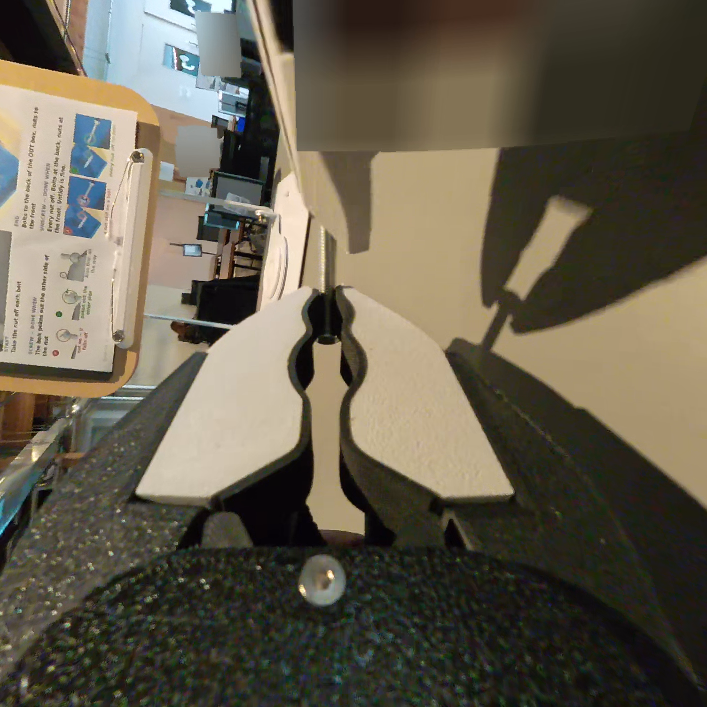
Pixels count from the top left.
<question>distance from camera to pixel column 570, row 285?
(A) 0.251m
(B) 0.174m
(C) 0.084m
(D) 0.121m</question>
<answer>D</answer>
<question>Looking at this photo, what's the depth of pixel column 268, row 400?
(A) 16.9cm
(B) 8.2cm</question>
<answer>B</answer>
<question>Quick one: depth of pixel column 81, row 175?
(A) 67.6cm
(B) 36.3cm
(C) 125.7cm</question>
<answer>B</answer>
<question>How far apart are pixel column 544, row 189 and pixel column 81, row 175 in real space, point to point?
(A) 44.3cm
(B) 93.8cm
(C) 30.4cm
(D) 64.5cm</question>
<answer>A</answer>
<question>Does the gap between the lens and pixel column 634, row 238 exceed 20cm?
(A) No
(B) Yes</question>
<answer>A</answer>
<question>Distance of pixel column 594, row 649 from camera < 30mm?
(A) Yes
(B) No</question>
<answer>B</answer>
